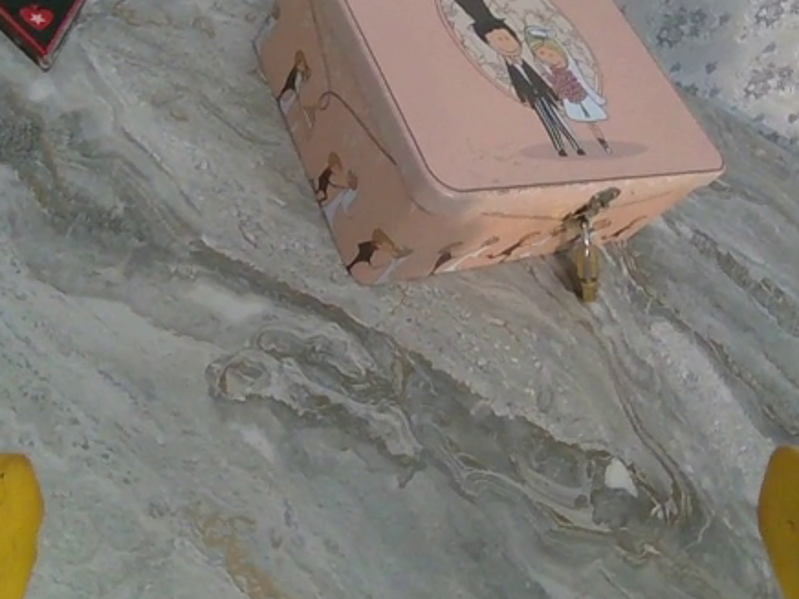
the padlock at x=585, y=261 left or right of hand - right
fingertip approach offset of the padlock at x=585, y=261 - 12.1 in
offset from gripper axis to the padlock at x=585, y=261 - right: 4.4 in and down: 5.2 in
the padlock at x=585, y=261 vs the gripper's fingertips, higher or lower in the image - higher
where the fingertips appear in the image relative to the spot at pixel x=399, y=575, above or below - above
